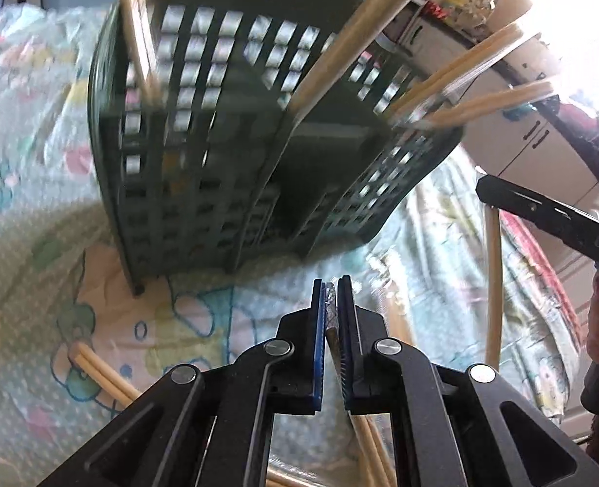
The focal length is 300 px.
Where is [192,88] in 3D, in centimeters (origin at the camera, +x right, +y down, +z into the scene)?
(-5.7, -7.8, 13.3)

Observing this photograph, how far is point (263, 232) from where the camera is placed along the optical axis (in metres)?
0.156

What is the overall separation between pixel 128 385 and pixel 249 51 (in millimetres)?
174

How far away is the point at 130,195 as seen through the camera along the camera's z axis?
0.092 m

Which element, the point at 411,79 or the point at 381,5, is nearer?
the point at 381,5

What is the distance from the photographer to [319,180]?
5.53 inches

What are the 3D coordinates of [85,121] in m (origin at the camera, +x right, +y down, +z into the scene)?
(-0.175, -0.092, 0.181)

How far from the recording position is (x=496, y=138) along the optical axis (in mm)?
1181

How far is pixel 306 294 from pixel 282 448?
0.301ft

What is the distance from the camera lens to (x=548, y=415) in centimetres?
18.0

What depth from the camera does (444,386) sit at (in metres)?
0.068

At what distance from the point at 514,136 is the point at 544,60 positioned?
77.4 centimetres

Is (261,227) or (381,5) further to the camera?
(261,227)

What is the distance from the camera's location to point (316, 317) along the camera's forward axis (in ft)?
0.312

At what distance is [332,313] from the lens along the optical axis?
115 mm

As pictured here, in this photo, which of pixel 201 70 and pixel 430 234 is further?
pixel 430 234

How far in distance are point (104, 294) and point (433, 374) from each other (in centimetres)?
15.1

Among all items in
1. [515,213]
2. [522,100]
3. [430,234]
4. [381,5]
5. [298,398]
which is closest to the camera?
[381,5]

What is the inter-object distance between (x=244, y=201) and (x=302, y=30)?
0.317 ft

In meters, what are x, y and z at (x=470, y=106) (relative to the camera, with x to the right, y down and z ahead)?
(0.092, -0.073, 0.131)

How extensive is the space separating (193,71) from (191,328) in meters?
0.129

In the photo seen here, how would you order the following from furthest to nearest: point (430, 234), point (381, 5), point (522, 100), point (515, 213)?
point (430, 234), point (515, 213), point (522, 100), point (381, 5)

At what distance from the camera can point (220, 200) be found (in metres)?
0.117
